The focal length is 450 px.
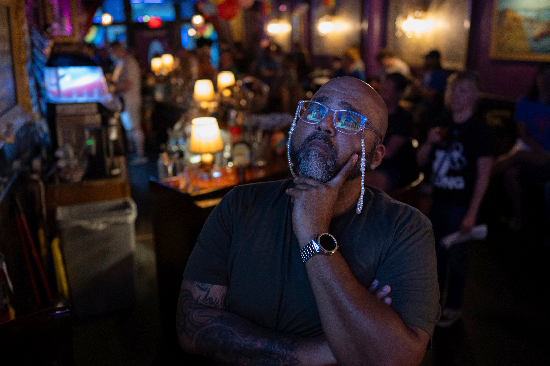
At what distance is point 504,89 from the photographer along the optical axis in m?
5.94

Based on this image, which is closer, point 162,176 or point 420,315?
point 420,315

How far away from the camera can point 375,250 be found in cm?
124

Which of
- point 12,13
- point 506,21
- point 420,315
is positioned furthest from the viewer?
point 506,21

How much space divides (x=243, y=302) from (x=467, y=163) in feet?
6.32

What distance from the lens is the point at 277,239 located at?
4.23 feet

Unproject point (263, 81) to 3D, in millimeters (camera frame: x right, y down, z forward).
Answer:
(-213, -1878, 8293)

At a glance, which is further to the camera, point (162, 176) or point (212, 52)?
point (212, 52)

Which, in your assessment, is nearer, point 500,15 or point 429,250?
point 429,250

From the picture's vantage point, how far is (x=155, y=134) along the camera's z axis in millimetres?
7905

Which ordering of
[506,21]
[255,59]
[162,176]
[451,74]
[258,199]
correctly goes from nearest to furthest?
[258,199]
[162,176]
[506,21]
[451,74]
[255,59]

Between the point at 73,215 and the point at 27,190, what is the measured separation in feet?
1.77

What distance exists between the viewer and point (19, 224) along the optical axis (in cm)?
266

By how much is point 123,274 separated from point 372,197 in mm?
2192

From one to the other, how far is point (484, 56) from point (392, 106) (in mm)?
3842

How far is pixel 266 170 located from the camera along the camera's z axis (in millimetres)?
3032

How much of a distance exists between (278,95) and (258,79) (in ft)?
3.95

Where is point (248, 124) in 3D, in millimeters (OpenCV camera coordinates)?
(-208, -458, 3539)

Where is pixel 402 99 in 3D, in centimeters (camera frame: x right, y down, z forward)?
(161, -106, 570)

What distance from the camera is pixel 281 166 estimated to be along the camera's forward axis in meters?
3.12

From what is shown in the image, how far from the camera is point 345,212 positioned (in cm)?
135

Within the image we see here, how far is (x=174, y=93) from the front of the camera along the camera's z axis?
659 cm

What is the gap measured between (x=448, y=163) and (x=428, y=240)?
5.54 feet
